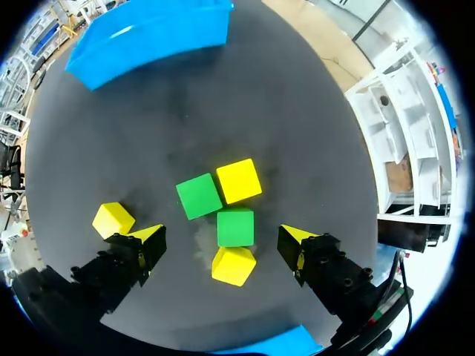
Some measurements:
how far away is the green cube at pixel (x=200, y=199) from the camera in this shot
Options: 4.6 inches | 2.2 inches | 1.0 inches
Answer: 4.6 inches
I want to know how far the yellow cube at pixel (x=238, y=177) is from the camera.
Options: 4.7 inches | 2.6 inches
Answer: 4.7 inches
need width of the yellow cube at pixel (x=238, y=177)
Options: 0.5 inches | 0.7 inches | 0.3 inches | 1.1 inches
Answer: 1.1 inches
